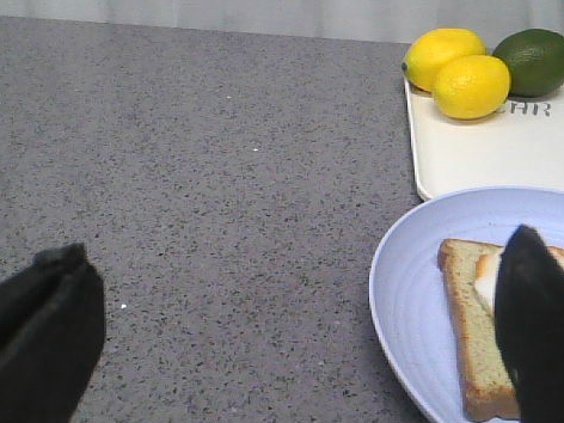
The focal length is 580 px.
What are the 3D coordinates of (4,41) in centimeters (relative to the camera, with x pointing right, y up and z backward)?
(-32.0, 19.7, -68.7)

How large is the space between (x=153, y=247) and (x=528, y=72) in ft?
1.269

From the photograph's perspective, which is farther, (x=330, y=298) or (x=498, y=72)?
(x=498, y=72)

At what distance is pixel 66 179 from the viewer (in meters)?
0.462

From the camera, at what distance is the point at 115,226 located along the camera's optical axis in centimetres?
41.5

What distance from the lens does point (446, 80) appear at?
52.0 centimetres

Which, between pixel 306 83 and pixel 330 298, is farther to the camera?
pixel 306 83

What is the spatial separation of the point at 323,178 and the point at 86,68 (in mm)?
318

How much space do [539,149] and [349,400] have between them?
310 mm

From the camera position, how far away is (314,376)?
316 millimetres

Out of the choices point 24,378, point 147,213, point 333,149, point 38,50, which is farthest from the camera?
point 38,50

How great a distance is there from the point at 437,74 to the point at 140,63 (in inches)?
12.66

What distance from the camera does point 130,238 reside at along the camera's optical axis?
40.5cm

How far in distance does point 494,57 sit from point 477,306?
295 millimetres

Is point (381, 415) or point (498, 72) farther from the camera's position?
point (498, 72)

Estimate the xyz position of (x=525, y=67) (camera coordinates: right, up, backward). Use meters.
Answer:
(0.233, 0.138, -0.543)

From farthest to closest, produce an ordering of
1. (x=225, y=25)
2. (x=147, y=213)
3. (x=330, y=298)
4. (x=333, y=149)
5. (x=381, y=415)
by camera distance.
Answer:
1. (x=225, y=25)
2. (x=333, y=149)
3. (x=147, y=213)
4. (x=330, y=298)
5. (x=381, y=415)

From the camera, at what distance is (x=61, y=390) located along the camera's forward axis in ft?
0.291

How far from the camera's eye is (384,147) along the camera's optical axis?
0.503m

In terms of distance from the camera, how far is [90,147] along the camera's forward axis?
499mm

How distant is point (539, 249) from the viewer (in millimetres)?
92

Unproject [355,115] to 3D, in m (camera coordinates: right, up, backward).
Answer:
(0.070, 0.092, -0.551)

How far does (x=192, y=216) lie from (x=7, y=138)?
20.0 centimetres
